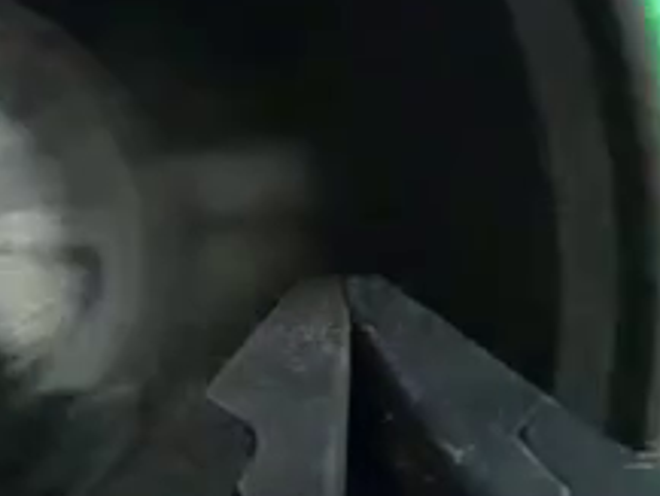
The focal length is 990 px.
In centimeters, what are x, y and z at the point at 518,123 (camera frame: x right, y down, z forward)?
(2.3, -1.5, 12.1)

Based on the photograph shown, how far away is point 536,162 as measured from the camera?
0.12 metres

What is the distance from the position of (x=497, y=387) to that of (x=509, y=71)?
0.172 feet

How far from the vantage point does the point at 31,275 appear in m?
0.15

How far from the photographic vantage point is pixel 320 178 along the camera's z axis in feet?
0.46

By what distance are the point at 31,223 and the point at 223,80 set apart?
0.128ft

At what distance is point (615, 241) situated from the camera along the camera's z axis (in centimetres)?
11.7

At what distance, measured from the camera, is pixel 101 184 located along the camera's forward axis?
0.509 ft

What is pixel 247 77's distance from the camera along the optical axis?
14.1cm

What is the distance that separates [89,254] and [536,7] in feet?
0.26

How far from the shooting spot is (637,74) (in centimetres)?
11.6

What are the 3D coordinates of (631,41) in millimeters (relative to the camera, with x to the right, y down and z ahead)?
(35, -24, 116)

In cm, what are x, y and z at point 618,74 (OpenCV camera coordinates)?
(3.4, -2.0, 11.6)

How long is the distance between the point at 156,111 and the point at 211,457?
94mm

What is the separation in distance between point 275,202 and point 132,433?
43mm

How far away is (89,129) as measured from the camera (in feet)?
0.51

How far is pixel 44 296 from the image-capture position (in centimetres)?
15.4
